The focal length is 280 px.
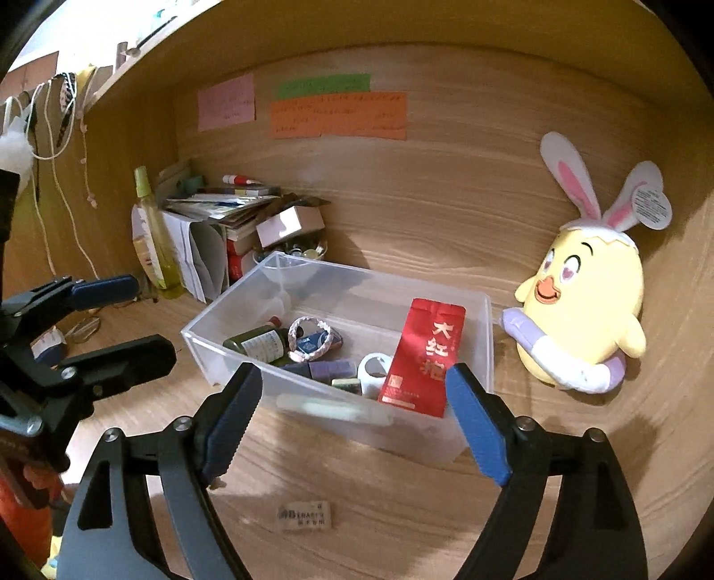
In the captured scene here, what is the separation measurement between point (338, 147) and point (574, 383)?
384 mm

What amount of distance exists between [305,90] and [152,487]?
0.495 m

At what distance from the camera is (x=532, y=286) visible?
0.261 meters

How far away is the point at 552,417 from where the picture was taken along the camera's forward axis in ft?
0.690

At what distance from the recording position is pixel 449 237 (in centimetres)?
34.7

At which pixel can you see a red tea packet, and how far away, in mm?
(424, 357), 231 mm

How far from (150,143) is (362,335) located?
0.535 meters

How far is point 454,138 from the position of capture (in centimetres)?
27.4

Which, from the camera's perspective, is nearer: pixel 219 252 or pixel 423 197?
pixel 423 197

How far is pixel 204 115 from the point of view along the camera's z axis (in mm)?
374

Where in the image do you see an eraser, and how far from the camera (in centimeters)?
[306,516], 14.9 centimeters

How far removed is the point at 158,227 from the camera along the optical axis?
1.073 ft

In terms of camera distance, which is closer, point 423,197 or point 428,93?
point 428,93

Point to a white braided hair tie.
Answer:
(308, 341)

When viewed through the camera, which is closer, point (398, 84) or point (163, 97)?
point (398, 84)

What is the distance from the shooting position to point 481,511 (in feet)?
0.492

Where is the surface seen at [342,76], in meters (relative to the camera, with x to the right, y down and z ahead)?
(-0.012, -0.286, 0.275)

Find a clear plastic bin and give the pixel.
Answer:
(424, 431)

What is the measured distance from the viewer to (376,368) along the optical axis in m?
0.258

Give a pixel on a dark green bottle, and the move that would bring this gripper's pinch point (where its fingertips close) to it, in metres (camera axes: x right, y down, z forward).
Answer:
(261, 343), offset (-0.086, 0.008, 0.117)

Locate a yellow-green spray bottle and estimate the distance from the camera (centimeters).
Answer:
(151, 236), 32.2 centimeters

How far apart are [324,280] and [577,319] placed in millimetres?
274

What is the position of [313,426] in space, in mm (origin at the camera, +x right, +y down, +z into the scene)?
(-35, 117, 227)
